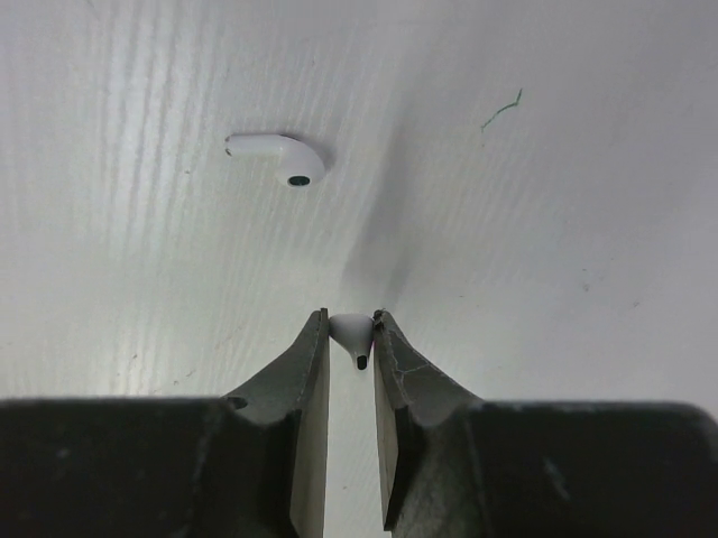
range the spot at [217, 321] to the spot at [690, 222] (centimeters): 19
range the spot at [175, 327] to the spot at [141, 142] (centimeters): 7
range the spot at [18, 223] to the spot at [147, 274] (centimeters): 5
